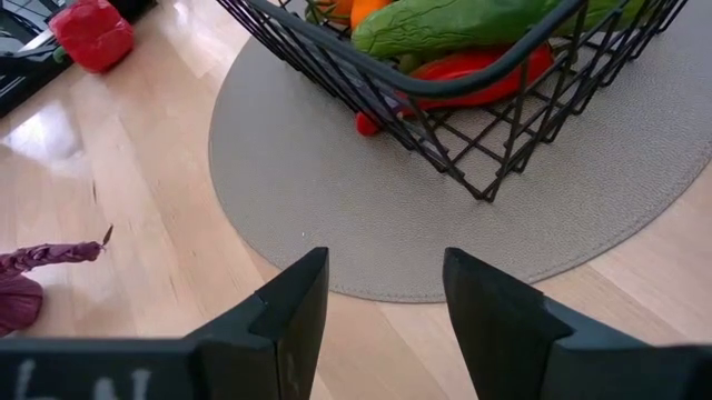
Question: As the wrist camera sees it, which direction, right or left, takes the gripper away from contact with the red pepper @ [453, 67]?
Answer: Left

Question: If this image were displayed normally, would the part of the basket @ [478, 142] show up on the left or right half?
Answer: Right

